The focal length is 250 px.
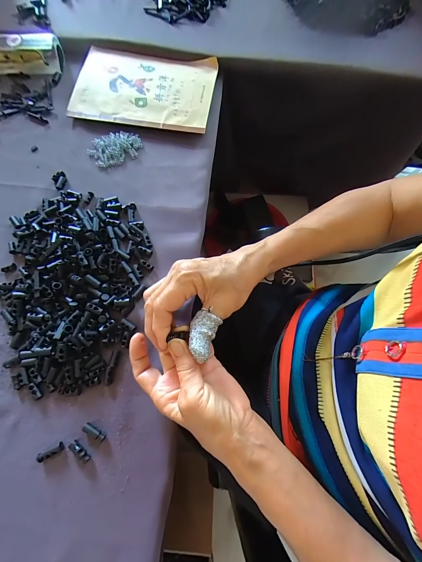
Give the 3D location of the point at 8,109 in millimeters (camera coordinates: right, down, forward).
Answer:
(-313, -265, 385)

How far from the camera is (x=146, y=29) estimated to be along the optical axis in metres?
0.467

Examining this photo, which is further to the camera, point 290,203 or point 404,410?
point 290,203

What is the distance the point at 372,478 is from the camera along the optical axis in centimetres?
21.7

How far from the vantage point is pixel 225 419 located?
0.654ft

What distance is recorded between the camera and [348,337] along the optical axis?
256 millimetres

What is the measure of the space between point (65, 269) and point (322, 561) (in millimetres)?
360

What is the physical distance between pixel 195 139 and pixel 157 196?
0.356 ft

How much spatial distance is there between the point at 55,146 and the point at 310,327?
44.2cm

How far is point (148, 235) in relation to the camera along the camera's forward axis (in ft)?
1.069

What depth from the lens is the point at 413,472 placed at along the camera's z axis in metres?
0.157

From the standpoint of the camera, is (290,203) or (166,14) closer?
(166,14)

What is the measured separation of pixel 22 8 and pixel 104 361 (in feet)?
2.047

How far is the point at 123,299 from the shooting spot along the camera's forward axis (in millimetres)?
283

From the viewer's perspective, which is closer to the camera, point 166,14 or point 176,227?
point 176,227

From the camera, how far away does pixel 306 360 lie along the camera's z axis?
284mm

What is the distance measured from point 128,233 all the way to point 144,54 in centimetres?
32.4

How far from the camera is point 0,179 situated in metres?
0.349

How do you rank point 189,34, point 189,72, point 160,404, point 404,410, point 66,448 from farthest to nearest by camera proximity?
point 189,34 → point 189,72 → point 66,448 → point 160,404 → point 404,410

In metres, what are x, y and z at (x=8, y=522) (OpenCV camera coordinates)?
(-0.194, 0.232, 0.227)

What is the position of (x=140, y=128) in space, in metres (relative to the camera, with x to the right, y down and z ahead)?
(-0.105, -0.226, 0.373)

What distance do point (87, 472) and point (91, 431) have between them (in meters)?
0.039

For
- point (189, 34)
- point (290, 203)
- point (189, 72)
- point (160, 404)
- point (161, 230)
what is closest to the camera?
point (160, 404)
